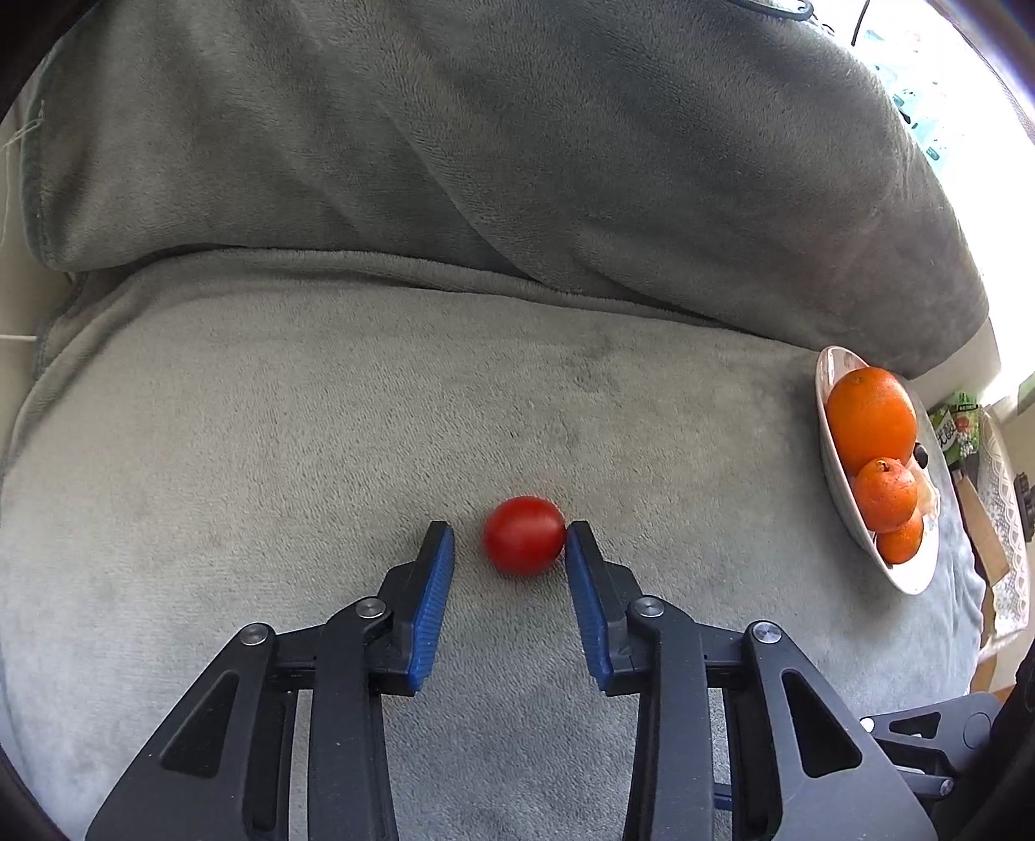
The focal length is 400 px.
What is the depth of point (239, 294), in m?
0.145
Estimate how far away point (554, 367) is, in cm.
16.7
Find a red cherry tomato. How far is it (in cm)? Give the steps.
Pixel: (522, 535)
Edges: (523, 496), (523, 575)
Size in pixels = 575 − 496 = 79 px
Real size ≈ 2.4 cm
Distance from the camera = focal length × real size / size in pixels = 400 × 2.4 / 79 = 12.2 cm
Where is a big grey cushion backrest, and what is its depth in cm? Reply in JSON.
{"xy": [709, 159], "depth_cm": 11.5}
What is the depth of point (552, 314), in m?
0.183
